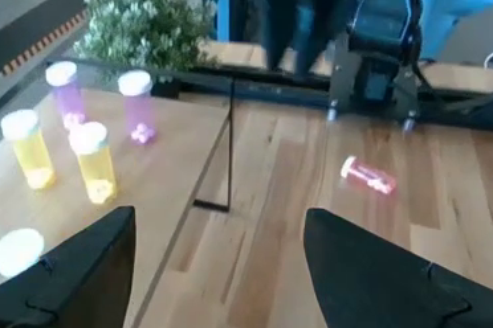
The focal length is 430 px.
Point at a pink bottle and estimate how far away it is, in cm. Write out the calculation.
Position in the image: (135, 82)
Opposite edges: (134, 70), (139, 143)
Apparent span = √((139 - 134)² + (143 - 70)²) = 73 px
Actual span ≈ 6.5 cm
Depth = focal length · actual span / apparent span = 430 · 6.5 / 73 = 38.3 cm
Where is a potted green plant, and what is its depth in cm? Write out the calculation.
Position in the image: (147, 25)
Opposite edges: (87, 13), (211, 21)
Apparent span = √((211 - 87)² + (21 - 13)²) = 124 px
Actual span ≈ 16.3 cm
Depth = focal length · actual span / apparent span = 430 · 16.3 / 124 = 56.5 cm
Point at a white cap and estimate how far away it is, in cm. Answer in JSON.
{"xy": [17, 250], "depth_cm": 22.4}
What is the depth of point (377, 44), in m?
0.566
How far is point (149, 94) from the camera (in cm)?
36.5
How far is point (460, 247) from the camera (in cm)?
45.0
